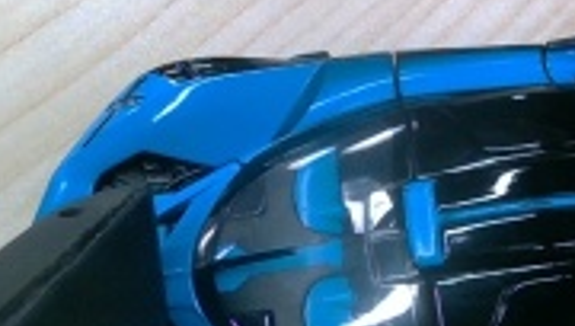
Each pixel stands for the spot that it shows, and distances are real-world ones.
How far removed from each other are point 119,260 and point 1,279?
1.3cm

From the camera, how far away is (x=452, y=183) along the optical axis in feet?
0.284

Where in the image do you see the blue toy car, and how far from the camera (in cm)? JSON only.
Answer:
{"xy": [503, 282], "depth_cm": 8.9}

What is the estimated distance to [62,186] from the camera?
3.98 inches

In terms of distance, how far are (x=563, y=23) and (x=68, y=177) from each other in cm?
9.9

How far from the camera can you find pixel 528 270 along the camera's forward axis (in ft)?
0.290

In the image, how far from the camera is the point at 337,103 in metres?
0.096

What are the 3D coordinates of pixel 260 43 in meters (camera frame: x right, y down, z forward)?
(-0.005, -0.024, 0.143)

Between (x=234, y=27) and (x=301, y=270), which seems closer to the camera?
(x=301, y=270)

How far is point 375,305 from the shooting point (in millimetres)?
92

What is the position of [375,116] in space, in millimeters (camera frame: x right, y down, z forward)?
(12, -6, 92)

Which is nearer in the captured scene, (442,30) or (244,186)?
(244,186)

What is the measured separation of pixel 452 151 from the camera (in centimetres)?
8.8

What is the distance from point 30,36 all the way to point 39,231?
0.080m

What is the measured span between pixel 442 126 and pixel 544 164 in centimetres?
1.7

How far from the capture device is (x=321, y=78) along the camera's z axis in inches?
3.88

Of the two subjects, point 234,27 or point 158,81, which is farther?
point 234,27

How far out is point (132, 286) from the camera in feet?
0.276
